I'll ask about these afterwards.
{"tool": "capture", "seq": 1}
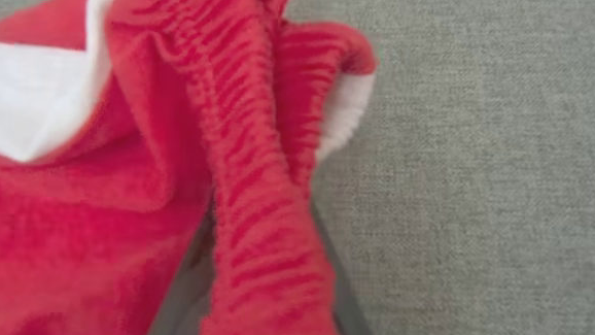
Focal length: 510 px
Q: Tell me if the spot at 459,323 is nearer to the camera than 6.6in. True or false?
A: True.
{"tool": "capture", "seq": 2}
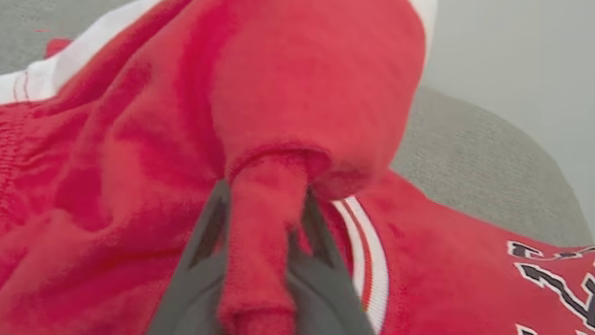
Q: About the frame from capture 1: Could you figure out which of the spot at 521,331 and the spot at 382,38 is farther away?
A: spot at 382,38
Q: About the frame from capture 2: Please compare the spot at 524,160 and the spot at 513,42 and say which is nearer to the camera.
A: spot at 524,160
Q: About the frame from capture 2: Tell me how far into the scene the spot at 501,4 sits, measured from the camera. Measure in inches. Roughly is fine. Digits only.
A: 18
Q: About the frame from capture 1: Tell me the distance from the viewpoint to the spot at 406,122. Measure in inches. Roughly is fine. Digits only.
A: 6
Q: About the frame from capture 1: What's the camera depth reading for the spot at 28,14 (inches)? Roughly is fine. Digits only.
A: 7
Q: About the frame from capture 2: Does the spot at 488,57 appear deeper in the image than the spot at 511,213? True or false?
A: True.
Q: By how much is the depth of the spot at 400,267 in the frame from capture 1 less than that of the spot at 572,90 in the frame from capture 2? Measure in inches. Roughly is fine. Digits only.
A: 15
